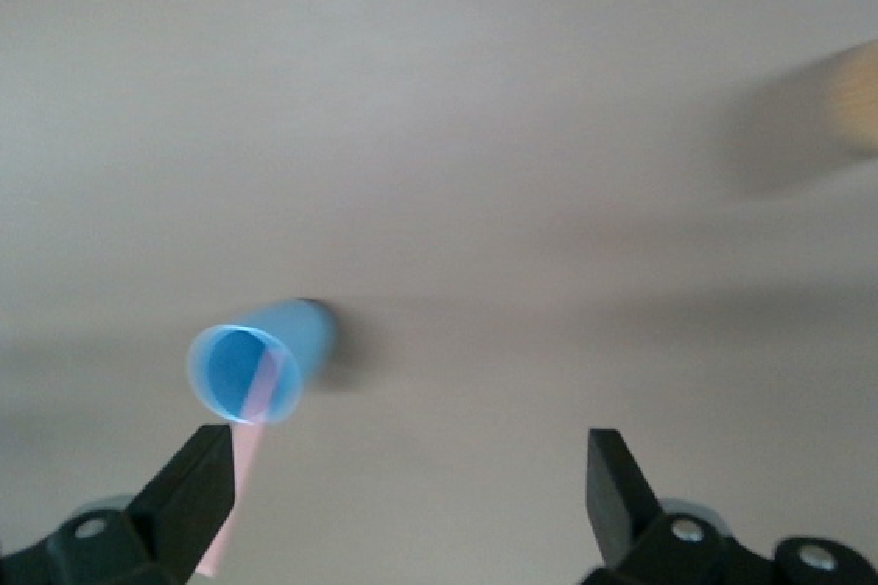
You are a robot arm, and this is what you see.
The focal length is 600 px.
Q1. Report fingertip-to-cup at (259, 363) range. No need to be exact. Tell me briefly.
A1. roughly 0.38 metres

